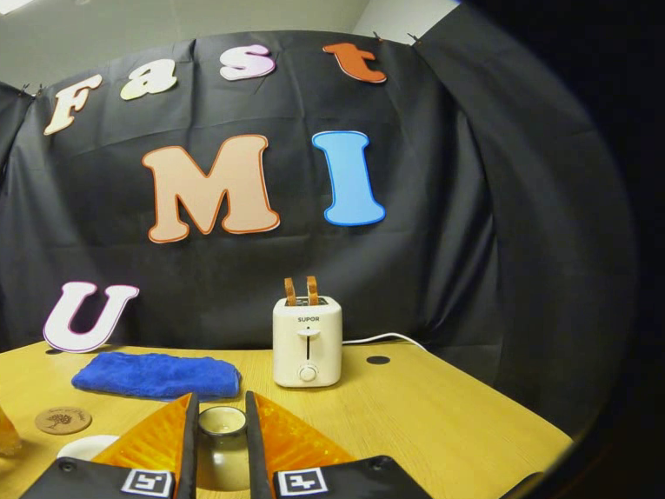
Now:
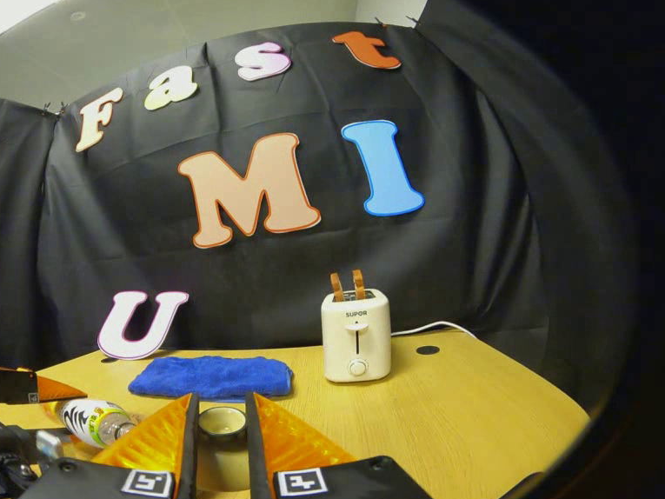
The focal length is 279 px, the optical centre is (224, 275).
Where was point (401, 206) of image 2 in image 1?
[361, 217]
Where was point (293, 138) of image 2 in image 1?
[262, 141]
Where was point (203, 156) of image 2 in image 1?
[170, 149]
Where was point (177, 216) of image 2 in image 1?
[135, 208]
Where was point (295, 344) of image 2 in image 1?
[243, 347]
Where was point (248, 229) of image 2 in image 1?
[205, 227]
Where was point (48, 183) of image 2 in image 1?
[10, 165]
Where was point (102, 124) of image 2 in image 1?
[74, 110]
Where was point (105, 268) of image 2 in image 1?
[57, 256]
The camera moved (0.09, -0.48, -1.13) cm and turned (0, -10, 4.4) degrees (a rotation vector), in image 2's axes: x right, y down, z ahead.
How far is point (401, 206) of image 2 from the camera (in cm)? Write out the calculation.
In image 1: (361, 217)
Lens distortion: too large to triangulate
Estimated depth ≈ 60.2 cm
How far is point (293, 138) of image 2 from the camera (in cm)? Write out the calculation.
In image 1: (262, 141)
Lens distortion: too large to triangulate
Estimated depth ≈ 73.1 cm
